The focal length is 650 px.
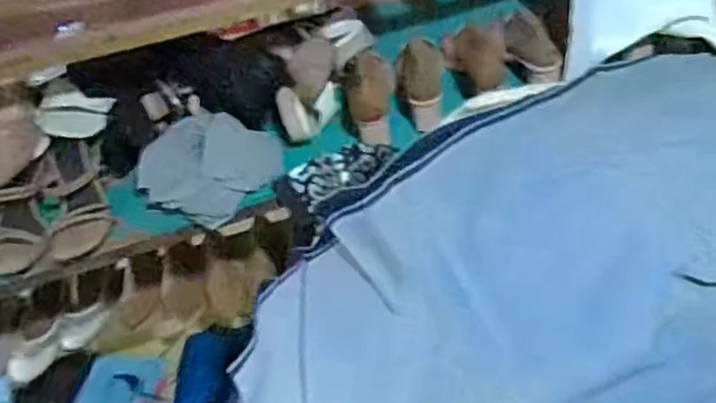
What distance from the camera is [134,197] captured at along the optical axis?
1.106 metres

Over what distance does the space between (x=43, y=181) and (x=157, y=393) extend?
0.645m

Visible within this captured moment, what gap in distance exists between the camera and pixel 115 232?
1078mm

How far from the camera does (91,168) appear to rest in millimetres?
1127

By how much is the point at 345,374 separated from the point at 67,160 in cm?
62.4

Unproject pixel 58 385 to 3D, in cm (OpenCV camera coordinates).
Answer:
(-62.0, 39.1, 152.4)

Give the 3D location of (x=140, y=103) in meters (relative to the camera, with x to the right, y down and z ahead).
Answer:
(-0.343, -0.162, 1.129)

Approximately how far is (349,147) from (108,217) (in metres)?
0.391

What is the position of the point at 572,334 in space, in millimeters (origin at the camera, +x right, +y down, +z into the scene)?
(229, 141, 665)

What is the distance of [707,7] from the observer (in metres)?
0.989

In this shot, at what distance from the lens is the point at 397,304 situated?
764 millimetres

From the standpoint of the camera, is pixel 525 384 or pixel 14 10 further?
pixel 14 10

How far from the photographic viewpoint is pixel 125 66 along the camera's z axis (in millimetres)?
1121

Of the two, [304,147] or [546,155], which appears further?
[304,147]

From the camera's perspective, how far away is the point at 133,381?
1.548m

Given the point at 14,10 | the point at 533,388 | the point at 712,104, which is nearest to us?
the point at 533,388

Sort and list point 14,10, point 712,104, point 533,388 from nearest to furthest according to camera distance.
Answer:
point 533,388 → point 712,104 → point 14,10

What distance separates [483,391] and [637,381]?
0.536 feet

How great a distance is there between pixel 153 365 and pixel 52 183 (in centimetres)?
63.3

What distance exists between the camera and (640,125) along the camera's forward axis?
764 mm

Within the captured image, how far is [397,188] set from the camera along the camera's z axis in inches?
33.96

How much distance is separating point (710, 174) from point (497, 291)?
283mm
